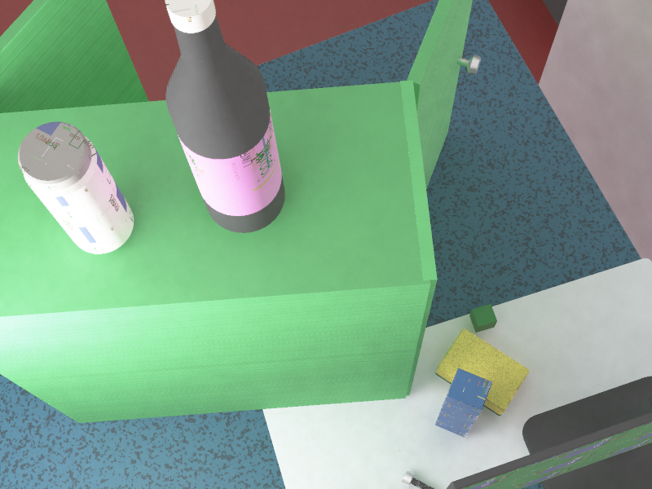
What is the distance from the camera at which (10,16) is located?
243.2 cm

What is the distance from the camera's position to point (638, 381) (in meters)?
1.255

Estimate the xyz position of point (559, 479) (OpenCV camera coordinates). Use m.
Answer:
(0.316, 0.319, 1.210)

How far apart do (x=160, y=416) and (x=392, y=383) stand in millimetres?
340

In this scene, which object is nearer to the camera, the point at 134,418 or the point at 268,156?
the point at 268,156

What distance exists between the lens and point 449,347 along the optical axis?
1294 millimetres

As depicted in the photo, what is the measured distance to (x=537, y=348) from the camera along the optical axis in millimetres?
1288

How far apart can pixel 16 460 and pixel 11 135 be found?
57.1 centimetres

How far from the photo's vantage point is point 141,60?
2364 millimetres

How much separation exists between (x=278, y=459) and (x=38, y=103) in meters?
0.574

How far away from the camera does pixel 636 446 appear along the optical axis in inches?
43.76

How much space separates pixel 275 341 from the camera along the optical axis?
949mm

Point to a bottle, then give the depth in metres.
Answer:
(223, 122), 0.653 metres

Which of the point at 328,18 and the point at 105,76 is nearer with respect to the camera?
the point at 105,76

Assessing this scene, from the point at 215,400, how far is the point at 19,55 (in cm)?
51.2

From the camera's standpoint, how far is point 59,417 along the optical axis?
1277mm

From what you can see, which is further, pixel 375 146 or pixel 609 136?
pixel 609 136

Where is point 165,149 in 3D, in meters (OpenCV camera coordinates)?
(-0.156, -0.092, 0.870)

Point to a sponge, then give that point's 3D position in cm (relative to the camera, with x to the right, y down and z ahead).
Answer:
[486,367], at (22.3, 17.1, 124.2)
